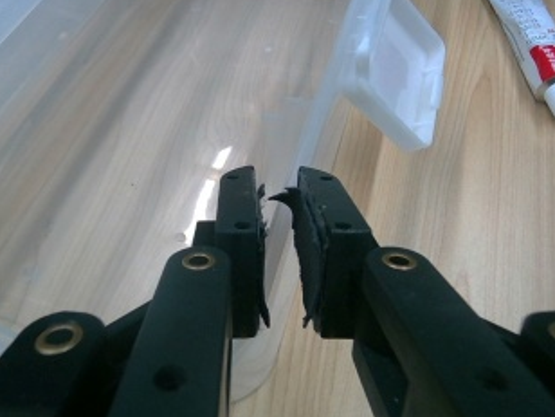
Give me the range from the camera to the spot at pixel [471, 185].
A: 22.1cm B: 39.7cm
A
Give me the range from the camera to the spot at pixel [63, 132].
A: 26.6cm B: 17.3cm
A
Give me the range from the camera to the spot at pixel [534, 322].
A: 10.8cm B: 6.5cm C: 2.4cm D: 3.9cm
B
